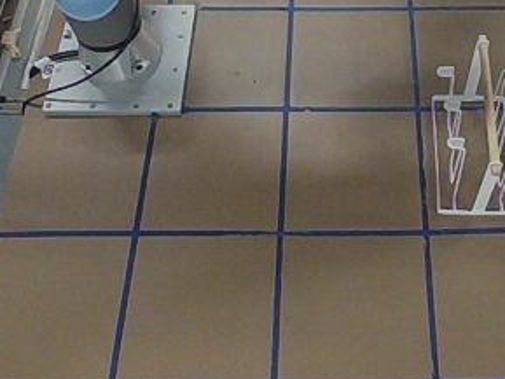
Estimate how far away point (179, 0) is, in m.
1.307
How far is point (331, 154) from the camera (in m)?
1.136
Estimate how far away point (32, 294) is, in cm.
101.6
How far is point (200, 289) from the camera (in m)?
1.021
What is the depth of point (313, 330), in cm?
98.5
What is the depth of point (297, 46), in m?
1.254
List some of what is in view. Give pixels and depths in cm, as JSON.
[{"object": "white wire cup rack", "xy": [476, 152], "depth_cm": 113.2}]
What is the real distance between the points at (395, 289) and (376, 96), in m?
0.364
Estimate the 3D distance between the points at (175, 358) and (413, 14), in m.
0.772
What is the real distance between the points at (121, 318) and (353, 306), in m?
0.362
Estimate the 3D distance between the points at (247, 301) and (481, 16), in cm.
71.4
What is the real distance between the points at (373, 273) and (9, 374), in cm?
56.5
